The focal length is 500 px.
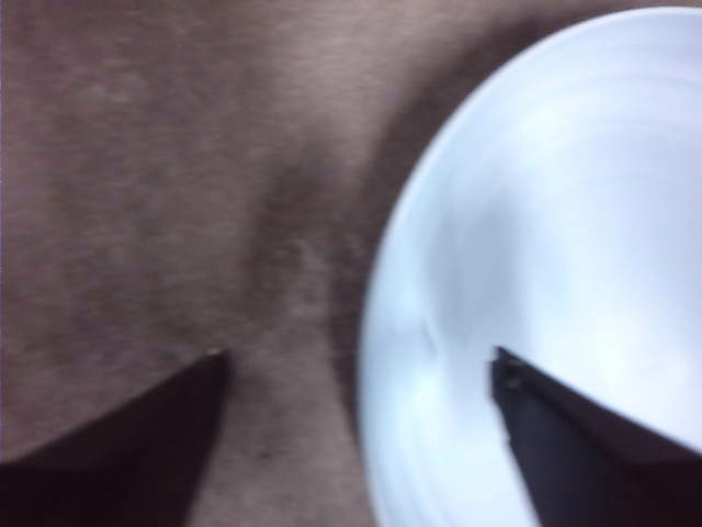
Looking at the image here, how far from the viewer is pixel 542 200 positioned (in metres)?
0.154

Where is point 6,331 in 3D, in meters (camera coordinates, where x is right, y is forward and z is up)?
(-0.091, 0.128, -0.017)

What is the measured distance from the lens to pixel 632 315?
0.162m

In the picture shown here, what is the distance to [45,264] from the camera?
0.427 feet

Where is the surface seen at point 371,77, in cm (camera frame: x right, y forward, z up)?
(0.3, 14.7, 5.5)

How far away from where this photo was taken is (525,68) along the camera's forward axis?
131 mm

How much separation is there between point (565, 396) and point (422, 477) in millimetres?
60

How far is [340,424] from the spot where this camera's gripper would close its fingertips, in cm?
2.5

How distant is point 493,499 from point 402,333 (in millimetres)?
59

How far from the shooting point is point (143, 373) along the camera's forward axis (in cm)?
13.5

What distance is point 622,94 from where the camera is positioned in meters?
0.153

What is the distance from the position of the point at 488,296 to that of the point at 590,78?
0.230 ft

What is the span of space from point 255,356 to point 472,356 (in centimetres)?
6.4

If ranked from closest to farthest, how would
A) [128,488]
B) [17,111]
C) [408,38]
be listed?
1. [128,488]
2. [17,111]
3. [408,38]

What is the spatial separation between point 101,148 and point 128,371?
0.196 feet

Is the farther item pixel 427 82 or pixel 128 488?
pixel 427 82

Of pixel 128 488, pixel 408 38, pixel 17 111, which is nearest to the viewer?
pixel 128 488

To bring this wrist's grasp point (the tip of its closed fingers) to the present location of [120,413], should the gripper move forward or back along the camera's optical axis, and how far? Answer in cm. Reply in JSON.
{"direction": "back", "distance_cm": 3.7}

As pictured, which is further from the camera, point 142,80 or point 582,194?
point 582,194

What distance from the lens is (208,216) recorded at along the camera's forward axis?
138 millimetres

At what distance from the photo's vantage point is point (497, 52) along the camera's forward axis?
0.156m

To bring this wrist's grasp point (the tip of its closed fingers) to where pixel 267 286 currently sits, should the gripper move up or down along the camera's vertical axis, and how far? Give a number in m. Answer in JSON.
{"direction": "up", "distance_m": 0.021}

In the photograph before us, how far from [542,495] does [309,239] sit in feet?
0.282

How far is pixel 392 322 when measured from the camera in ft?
0.458

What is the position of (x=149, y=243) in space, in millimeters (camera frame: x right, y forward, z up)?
(-57, 135, 6)

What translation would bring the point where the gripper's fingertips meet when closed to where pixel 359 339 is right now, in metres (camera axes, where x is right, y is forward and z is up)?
(0.000, 0.014, 0.005)

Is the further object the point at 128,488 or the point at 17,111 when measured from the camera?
the point at 17,111
